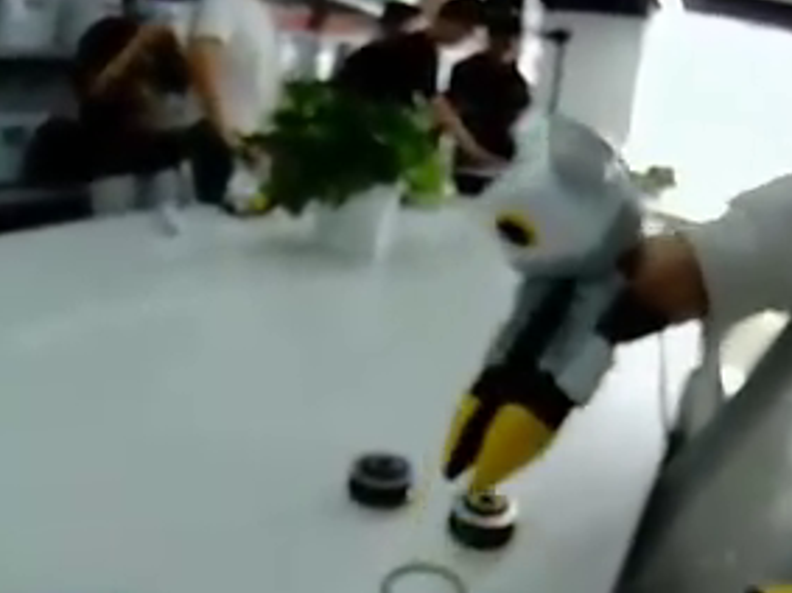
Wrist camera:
the plant at 334,146 tip-to-tip length: 11 inches.
camera range to the plant at 334,146: 37 inches.
